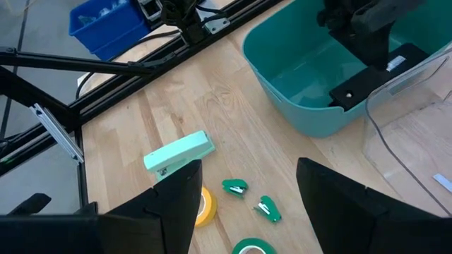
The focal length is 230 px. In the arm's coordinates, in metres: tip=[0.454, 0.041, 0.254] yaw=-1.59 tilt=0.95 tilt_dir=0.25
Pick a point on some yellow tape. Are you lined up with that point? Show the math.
Yellow tape: at (207, 212)
Spot straight below the gripper: (300, 231)
Gap right in the image ≈ -0.127 m
Gap up in the image ≈ 0.028 m
Image right, in the arm's axes = (cos(yaw), sin(yaw)) = (cos(-1.59), sin(-1.59)) = (-0.019, -1.000)
Image up, in the arm's axes = (-sin(yaw), cos(yaw)) = (1.000, -0.019)
Move = gap right × image right + gap up × image up = -0.127 × (-0.019, -1.000) + 0.028 × (1.000, -0.019) = (0.030, 0.126) m
Goal = tip + move = (0.454, 0.041) + (0.030, 0.126) = (0.484, 0.167) m
Length of the move = √(0.030² + 0.126²) = 0.130 m
Lined up (within 0.02 m)? 0.130 ≥ 0.02, so no
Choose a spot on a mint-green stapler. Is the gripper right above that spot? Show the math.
Mint-green stapler: at (193, 147)
Spot straight below the gripper: (300, 231)
Gap right in the image ≈ -0.149 m
Gap up in the image ≈ 0.132 m
Image right, in the arm's axes = (cos(yaw), sin(yaw)) = (cos(-1.59), sin(-1.59)) = (-0.019, -1.000)
Image up, in the arm's axes = (-sin(yaw), cos(yaw)) = (1.000, -0.019)
Move = gap right × image right + gap up × image up = -0.149 × (-0.019, -1.000) + 0.132 × (1.000, -0.019) = (0.135, 0.146) m
Goal = tip + move = (0.454, 0.041) + (0.135, 0.146) = (0.589, 0.187) m
Length of the move = √(0.135² + 0.146²) = 0.199 m
Lined up (within 0.02 m)? 0.199 ≥ 0.02, so no
